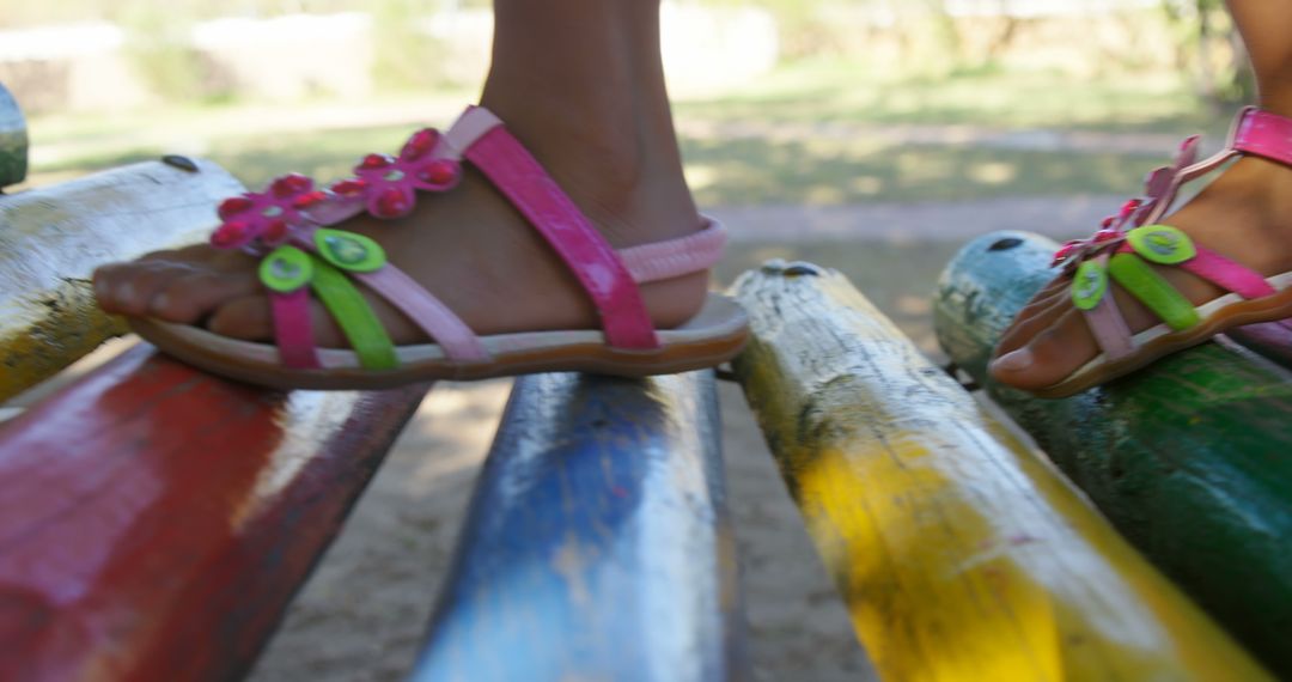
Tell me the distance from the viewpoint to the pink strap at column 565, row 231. about 53.6 cm
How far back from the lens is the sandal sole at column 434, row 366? about 51.3 cm
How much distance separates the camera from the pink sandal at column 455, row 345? about 51.5 cm
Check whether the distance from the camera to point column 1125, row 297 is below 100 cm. yes
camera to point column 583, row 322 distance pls about 54.0 cm
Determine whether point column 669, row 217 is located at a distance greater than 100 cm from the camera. no
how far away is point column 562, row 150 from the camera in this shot about 55.2 cm
